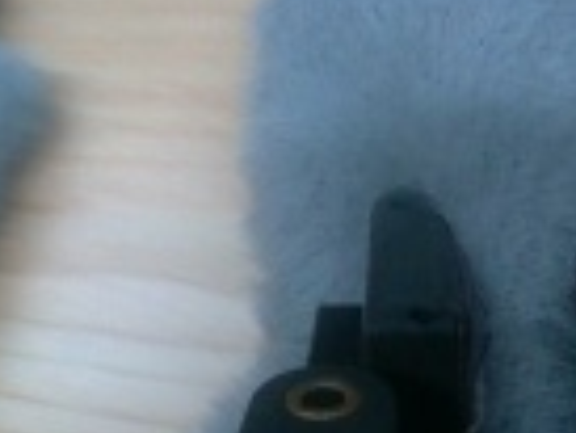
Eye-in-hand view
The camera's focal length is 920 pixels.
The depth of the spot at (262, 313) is 184 mm.
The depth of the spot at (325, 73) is 116 mm.
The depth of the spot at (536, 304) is 92 mm.
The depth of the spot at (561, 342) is 89 mm.
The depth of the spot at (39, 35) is 232 mm.
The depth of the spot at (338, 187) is 109 mm.
